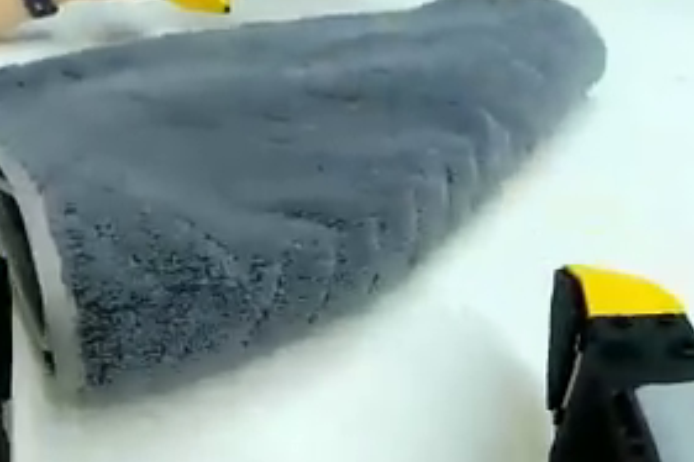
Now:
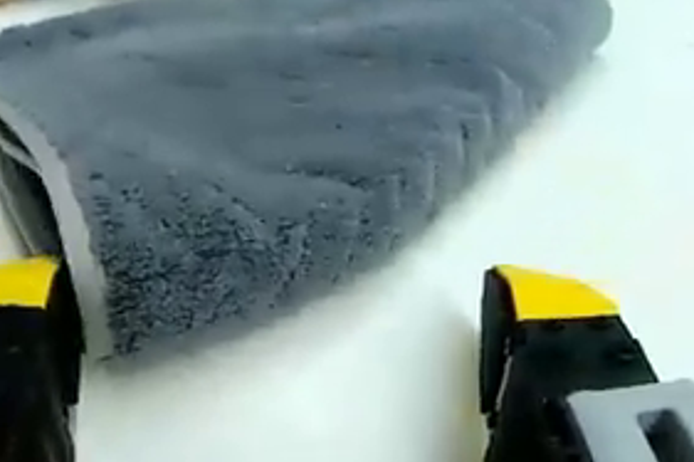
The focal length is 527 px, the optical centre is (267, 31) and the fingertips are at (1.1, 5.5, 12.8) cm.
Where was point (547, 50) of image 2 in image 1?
[538, 92]
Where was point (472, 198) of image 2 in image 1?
[457, 243]
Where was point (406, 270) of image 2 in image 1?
[387, 312]
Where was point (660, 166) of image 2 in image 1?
[651, 204]
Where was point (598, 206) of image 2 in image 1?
[587, 247]
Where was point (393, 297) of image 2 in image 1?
[376, 338]
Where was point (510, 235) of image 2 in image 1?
[497, 279]
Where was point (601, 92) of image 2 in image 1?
[592, 131]
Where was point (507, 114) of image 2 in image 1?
[493, 158]
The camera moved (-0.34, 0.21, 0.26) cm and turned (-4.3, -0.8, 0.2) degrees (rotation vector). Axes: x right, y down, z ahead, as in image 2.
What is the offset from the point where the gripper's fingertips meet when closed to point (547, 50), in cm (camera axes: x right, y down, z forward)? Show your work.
Match in image 1: (538, 92)
Lens distortion: too large to triangulate
Estimated depth ≈ 21.9 cm
Right of the camera ≈ 12.9 cm
Down from the camera ≈ 0.9 cm
From the fingertips = (right, down, depth) - fingertips = (12.9, 0.9, 21.9) - (1.1, 5.5, 12.8) = (11.8, -4.6, 9.1) cm
If I closed now, would that point be between the fingertips? no
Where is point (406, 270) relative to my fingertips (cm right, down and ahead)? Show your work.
Match in image 1: (387, 312)
Lens distortion: noticeable, but triangulation still works here
Corrected for the turn = (387, 312) rotated by (4.3, 0.8, -0.2) degrees = (391, 263)
Disparity in x = 391 - 406 = -15 px
Pixels from centre = 391 - 267 = 124 px
Depth = (focal length * move right - pixels from centre * move ahead) / disparity = (527 * (-0.34) - 124 * 0.26) / (-15) = (-179.18 - 32.24) / (-15) = -211.42 / (-15) = 14.1 cm
Right of the camera ≈ 4.1 cm
Down from the camera ≈ 7.1 cm
From the fingertips = (right, down, depth) - fingertips = (4.1, 7.1, 14.1) - (1.1, 5.5, 12.8) = (3.0, 1.6, 1.3) cm
If I closed now, would that point be between the fingertips? maybe
